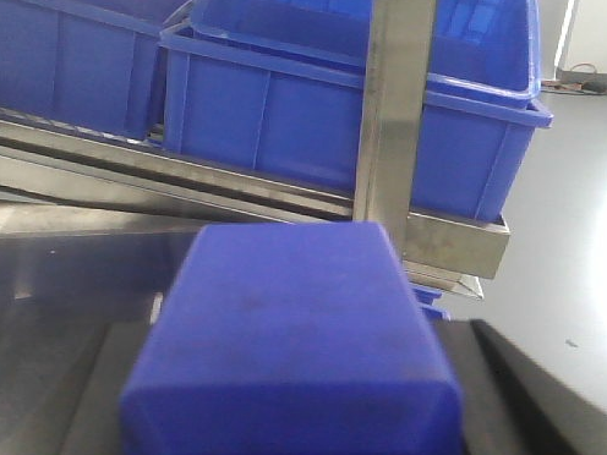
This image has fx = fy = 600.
Camera distance of the spot at pixel (26,203)?
[a] 735mm
[b] 186mm
[c] 370mm
a
distance camera the spot at pixel (92,221)
[a] 704mm
[b] 344mm
a
Under 50mm from the camera, the spot at pixel (231,239)?
[a] No
[b] Yes
a
How much extra distance from the camera does the spot at pixel (480,141) have compared with the spot at pixel (427,332)?
[a] 640mm
[b] 306mm
[c] 1340mm
[d] 2801mm
a
Let me know the depth of the spot at pixel (251,253).
[a] 77mm
[b] 111mm
b
The spot at pixel (82,210) is how far from the camera?
[a] 1121mm
[b] 727mm
b
